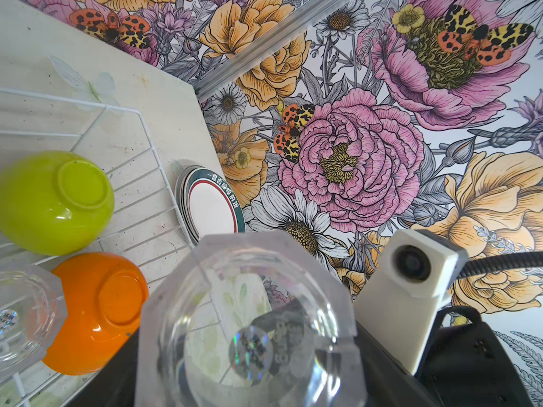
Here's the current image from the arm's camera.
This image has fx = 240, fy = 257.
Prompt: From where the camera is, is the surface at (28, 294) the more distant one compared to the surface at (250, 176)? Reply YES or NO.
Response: NO.

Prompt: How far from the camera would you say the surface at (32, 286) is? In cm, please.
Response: Close to 15.3 centimetres.

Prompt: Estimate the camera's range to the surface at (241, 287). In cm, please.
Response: Approximately 7.7 centimetres.

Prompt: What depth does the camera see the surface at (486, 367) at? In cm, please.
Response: Roughly 19.6 centimetres.

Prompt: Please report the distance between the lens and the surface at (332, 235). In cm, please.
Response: It's about 69.5 centimetres away.

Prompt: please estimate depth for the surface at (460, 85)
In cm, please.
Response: Somewhere near 56.1 centimetres.

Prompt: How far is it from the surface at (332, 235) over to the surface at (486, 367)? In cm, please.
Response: Approximately 50.0 centimetres.

